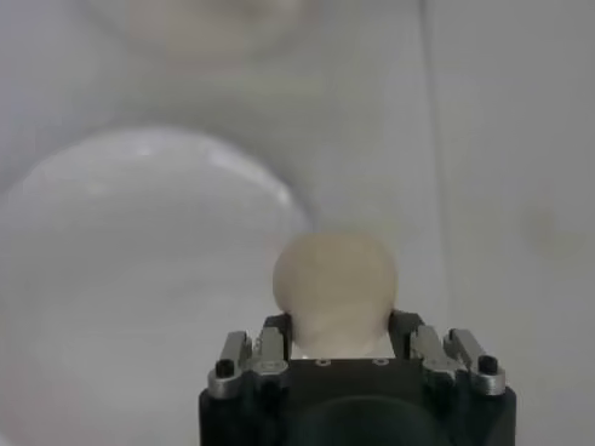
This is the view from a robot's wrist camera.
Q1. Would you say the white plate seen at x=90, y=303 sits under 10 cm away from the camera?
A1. No

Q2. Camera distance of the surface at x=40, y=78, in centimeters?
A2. Maybe 37 cm.

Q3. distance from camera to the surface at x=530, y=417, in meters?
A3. Its depth is about 0.45 m.

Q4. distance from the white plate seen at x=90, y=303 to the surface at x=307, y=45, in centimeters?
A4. Roughly 36 cm.

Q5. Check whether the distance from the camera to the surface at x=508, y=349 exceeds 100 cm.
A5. No

